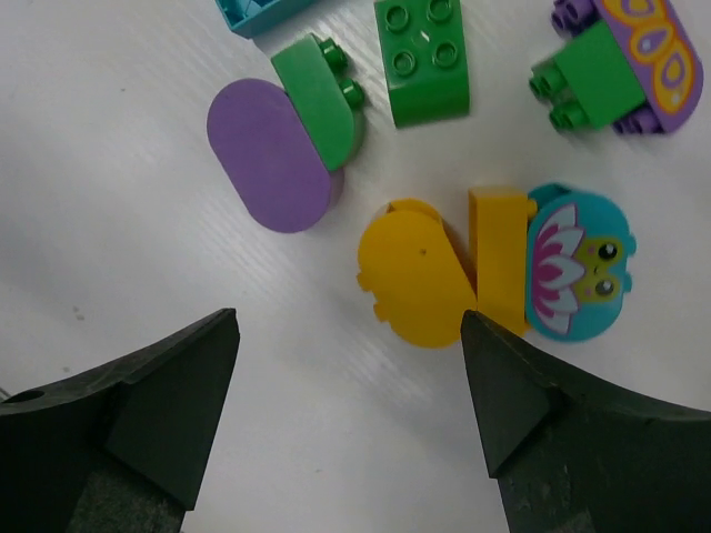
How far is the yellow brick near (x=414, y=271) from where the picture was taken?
179 mm
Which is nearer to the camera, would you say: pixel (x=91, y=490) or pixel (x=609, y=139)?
pixel (x=91, y=490)
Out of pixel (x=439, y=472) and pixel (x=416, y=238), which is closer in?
pixel (x=416, y=238)
